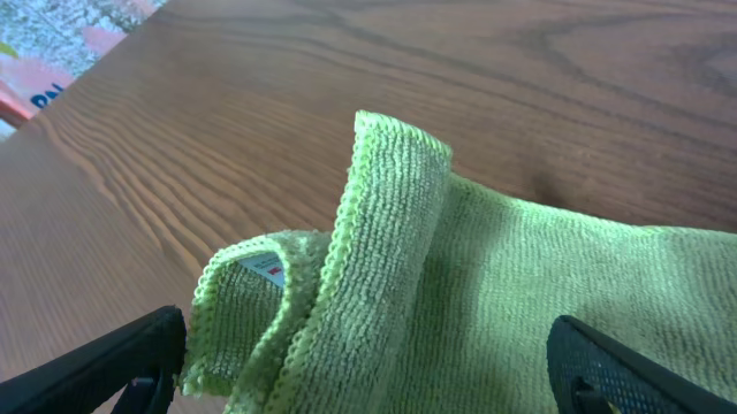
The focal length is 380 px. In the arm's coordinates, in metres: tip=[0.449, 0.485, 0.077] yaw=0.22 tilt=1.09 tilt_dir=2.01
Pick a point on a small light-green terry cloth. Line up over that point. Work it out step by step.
Small light-green terry cloth: at (466, 298)
Going straight down, the gripper lands at: (434, 391)
Offset right in the picture ≈ 0.020 m
Offset up in the picture ≈ 0.030 m
Picture right, in the arm's axes = (cos(yaw), sin(yaw)) = (cos(0.22), sin(0.22)) = (0.976, 0.218)
Picture up, in the arm's axes = (-sin(yaw), cos(yaw)) = (-0.218, 0.976)
Move = offset right · picture right + offset up · picture up = 0.020 · (0.976, 0.218) + 0.030 · (-0.218, 0.976) = (0.013, 0.034) m
New position = tip + move = (0.449, 0.485) + (0.013, 0.034) = (0.462, 0.519) m
Length of the move = √(0.013² + 0.034²) = 0.036 m
Lined up before the move (within 0.02 m)? 0.036 ≥ 0.02, so no
